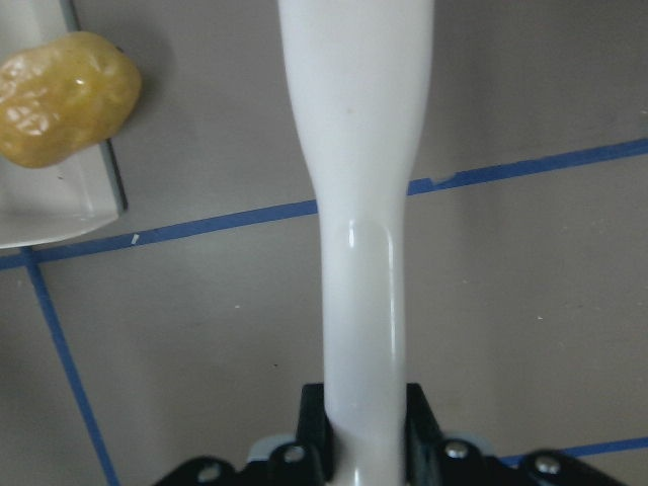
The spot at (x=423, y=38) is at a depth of 0.119 m.
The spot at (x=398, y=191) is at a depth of 0.124 m.
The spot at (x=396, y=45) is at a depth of 0.115 m.
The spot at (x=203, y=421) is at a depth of 0.381 m.
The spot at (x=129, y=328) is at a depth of 0.358 m.
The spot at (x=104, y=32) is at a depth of 0.296 m.
